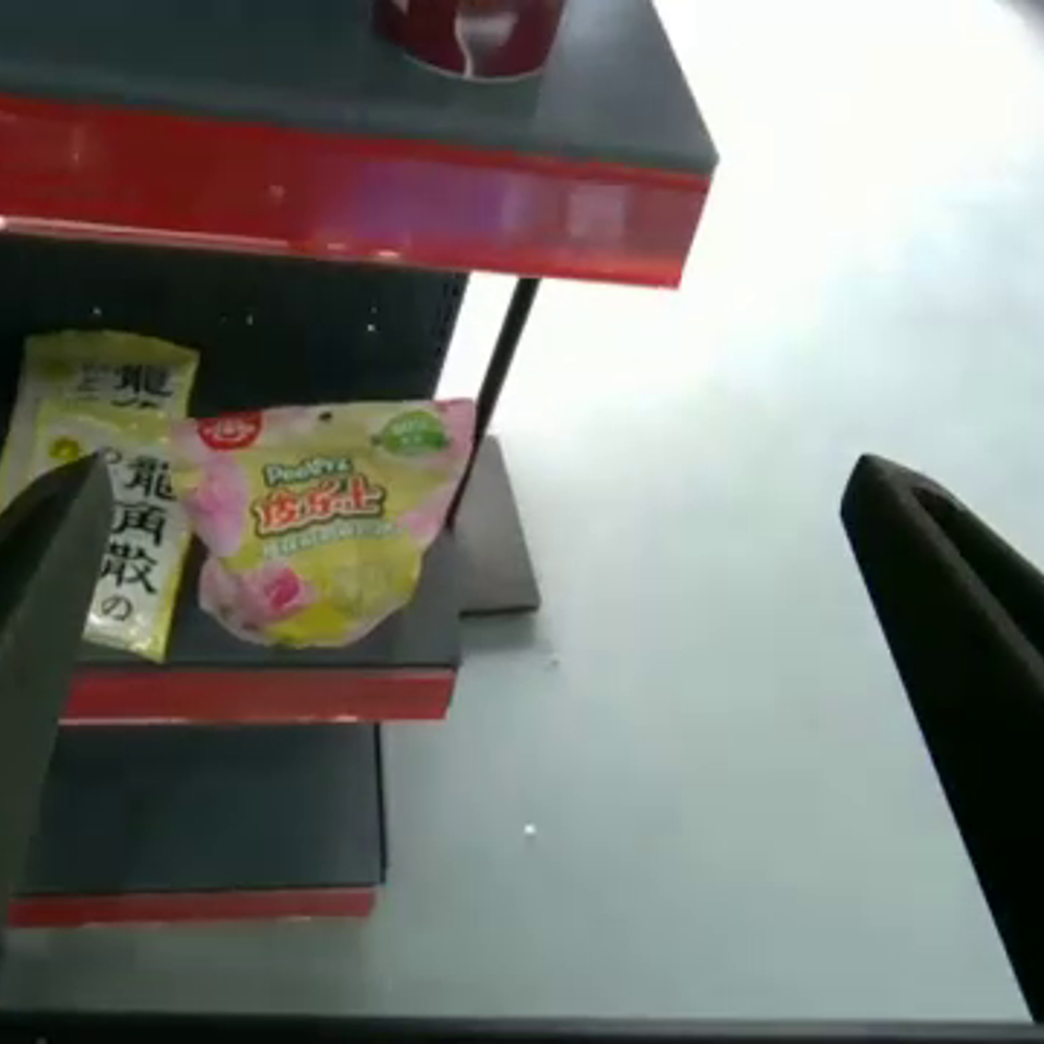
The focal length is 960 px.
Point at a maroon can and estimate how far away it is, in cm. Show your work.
Pixel: (471, 42)
Edges: (392, 40), (552, 40)
Size in pixels = 552 − 392 = 160 px
Physical size ≈ 5.5 cm
Distance = focal length × physical size / size in pixels = 960 × 5.5 / 160 = 33.0 cm
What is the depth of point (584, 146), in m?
0.319
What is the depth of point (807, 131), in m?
1.963
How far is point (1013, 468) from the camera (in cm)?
158.6
